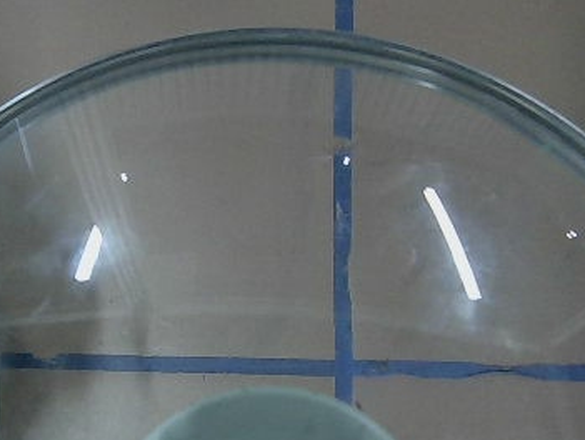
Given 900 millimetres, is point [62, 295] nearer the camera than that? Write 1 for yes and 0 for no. 1
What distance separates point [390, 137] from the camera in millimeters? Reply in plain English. Close to 435 millimetres.
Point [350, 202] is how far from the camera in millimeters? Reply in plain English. About 447 millimetres.
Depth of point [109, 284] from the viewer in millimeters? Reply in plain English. About 452 millimetres from the camera.
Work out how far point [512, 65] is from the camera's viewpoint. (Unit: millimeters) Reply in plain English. Roughly 440 millimetres.
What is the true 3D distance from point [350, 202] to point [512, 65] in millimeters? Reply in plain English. They're about 113 millimetres apart.
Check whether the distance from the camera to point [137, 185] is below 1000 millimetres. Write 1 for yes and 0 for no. 1
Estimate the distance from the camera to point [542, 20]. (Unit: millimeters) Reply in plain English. I'd estimate 438 millimetres.
